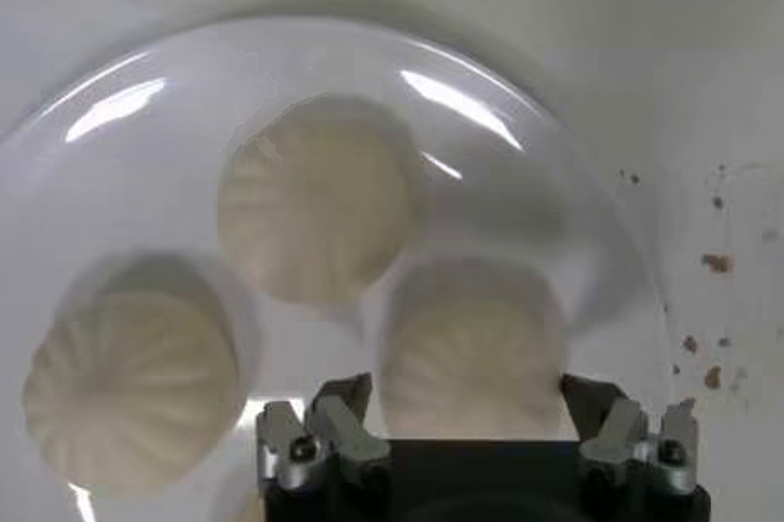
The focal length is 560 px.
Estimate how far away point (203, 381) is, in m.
0.223
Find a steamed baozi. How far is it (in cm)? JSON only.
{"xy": [131, 388], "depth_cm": 21.1}
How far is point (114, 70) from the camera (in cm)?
22.3
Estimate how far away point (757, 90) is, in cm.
27.4
